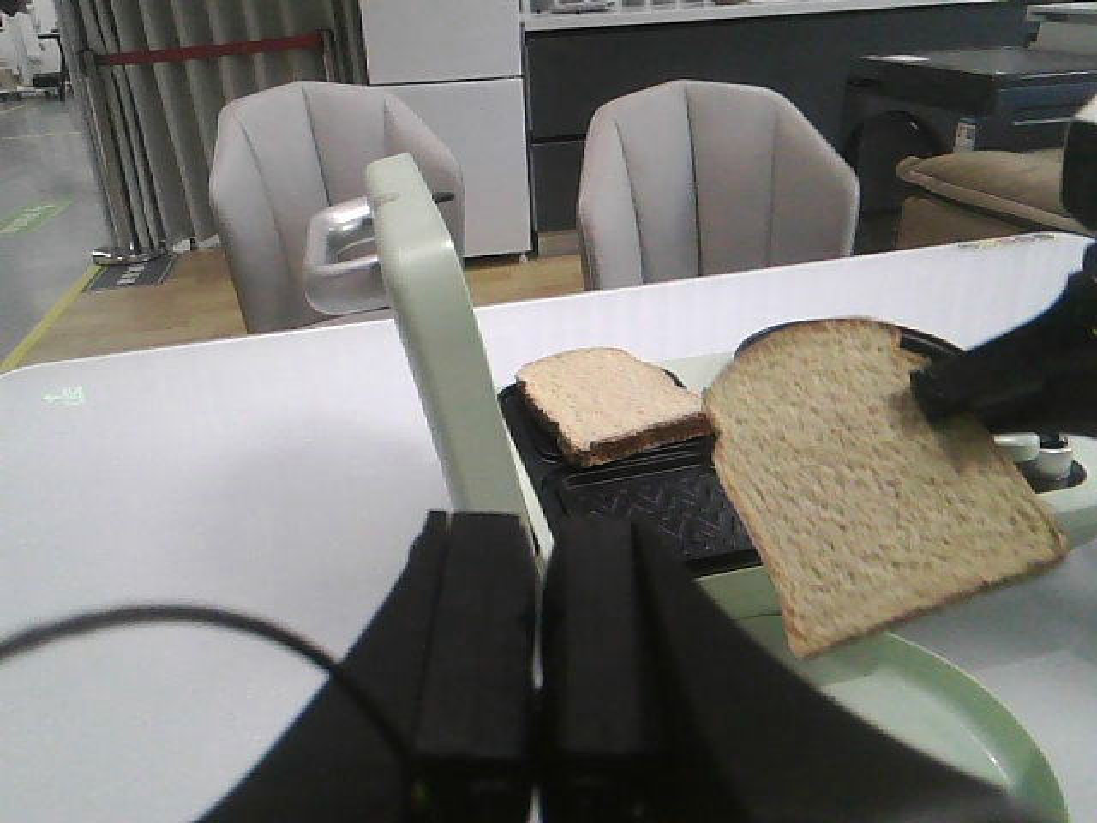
What distance is the bread located at <881, 515> from the camera at?
(A) 19.7 centimetres (B) 57.4 centimetres (C) 97.8 centimetres (D) 33.7 centimetres
(D) 33.7 centimetres
Give your best guess for how wide the bread located at <881, 515> is.
(A) 10.2 centimetres (B) 19.5 centimetres (C) 5.3 centimetres (D) 2.8 centimetres
(A) 10.2 centimetres
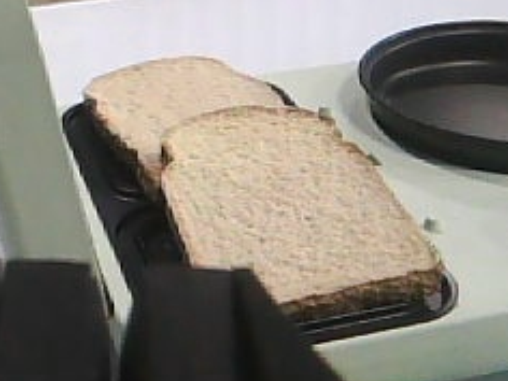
What distance is the bread located at <272, 196> from the camera at?
(A) 170.9 centimetres (B) 48.9 centimetres (C) 91.5 centimetres (D) 319.3 centimetres
(B) 48.9 centimetres
